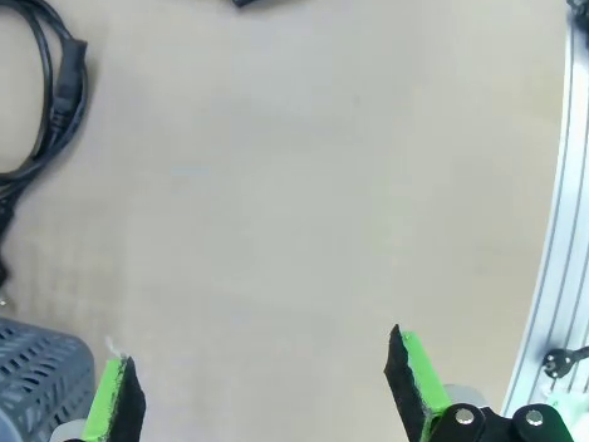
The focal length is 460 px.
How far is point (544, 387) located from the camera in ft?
1.505

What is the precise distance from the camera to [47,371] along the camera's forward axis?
0.741ft

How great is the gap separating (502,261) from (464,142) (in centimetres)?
8.9

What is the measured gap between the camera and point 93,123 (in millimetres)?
280

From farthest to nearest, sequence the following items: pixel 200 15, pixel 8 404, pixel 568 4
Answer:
pixel 568 4 > pixel 200 15 > pixel 8 404

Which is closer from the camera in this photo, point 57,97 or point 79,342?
point 57,97

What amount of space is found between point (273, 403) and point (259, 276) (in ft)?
0.301

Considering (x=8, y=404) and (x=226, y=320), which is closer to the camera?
(x=8, y=404)

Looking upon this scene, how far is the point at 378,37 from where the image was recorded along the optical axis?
0.285 metres

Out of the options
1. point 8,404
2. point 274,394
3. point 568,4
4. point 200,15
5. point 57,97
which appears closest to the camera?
point 8,404

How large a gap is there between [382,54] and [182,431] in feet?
0.976

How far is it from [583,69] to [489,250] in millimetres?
318

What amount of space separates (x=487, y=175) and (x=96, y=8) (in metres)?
0.296

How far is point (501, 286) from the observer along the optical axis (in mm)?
303

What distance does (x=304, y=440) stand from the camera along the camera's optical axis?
0.996 feet

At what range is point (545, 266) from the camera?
0.456 m

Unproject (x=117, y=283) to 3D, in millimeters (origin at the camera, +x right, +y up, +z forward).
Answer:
(-119, -41, 289)

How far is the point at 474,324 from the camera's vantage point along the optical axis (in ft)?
0.996

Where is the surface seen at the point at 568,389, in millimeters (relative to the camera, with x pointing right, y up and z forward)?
(337, -200, 459)

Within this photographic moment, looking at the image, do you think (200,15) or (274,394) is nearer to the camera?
(200,15)

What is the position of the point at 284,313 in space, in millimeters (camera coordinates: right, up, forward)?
(-6, -61, 296)

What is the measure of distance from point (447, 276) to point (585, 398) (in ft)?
1.177

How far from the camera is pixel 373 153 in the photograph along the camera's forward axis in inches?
11.45
